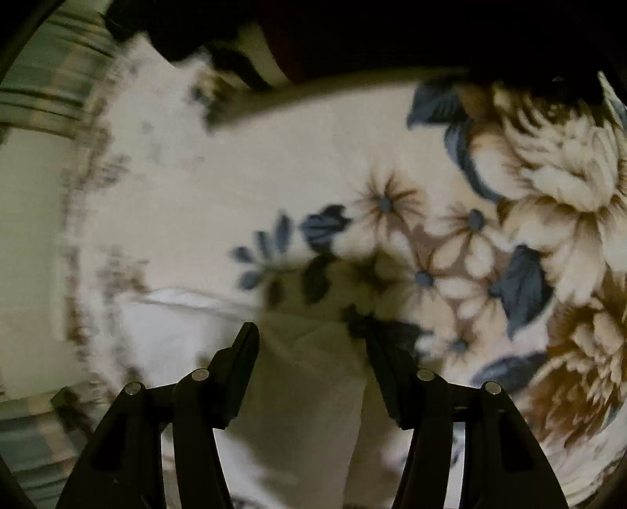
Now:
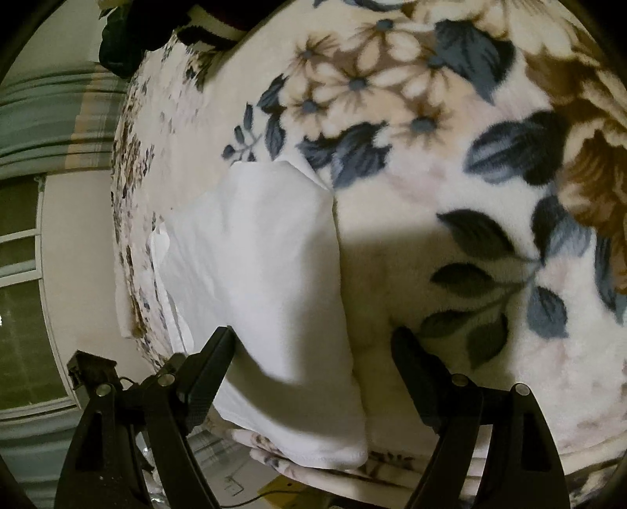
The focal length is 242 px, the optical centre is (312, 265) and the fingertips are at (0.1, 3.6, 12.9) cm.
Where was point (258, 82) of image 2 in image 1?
[303, 188]
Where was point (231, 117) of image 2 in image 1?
[251, 209]
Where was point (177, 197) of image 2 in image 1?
[154, 252]
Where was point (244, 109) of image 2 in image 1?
[276, 215]
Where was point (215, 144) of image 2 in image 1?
[220, 228]
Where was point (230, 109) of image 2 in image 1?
[252, 194]
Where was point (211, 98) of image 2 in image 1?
[223, 155]
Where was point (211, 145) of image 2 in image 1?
[214, 225]
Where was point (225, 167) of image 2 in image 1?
[233, 272]
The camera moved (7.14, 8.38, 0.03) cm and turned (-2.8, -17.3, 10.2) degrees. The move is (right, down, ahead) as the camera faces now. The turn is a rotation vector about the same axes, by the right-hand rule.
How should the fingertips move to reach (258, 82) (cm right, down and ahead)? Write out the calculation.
Match in image 1: (303, 188)
Lens distortion: too large to triangulate
Depth ≈ 14.5 cm
Right of the camera ≈ -4.3 cm
Down from the camera ≈ -14.3 cm
From the fingertips = (right, down, depth) - fingertips = (-4.3, -14.3, 14.5) - (0.1, 3.6, 12.9) = (-4.4, -17.9, 1.6) cm
Between the fingers? no
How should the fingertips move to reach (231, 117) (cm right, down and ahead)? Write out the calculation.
Match in image 1: (251, 209)
Lens distortion: too large to triangulate
Depth ≈ 17.1 cm
Right of the camera ≈ -7.0 cm
Down from the camera ≈ -12.7 cm
From the fingertips = (right, down, depth) - fingertips = (-7.0, -12.7, 17.1) - (0.1, 3.6, 12.9) = (-7.1, -16.3, 4.2) cm
Between the fingers? no
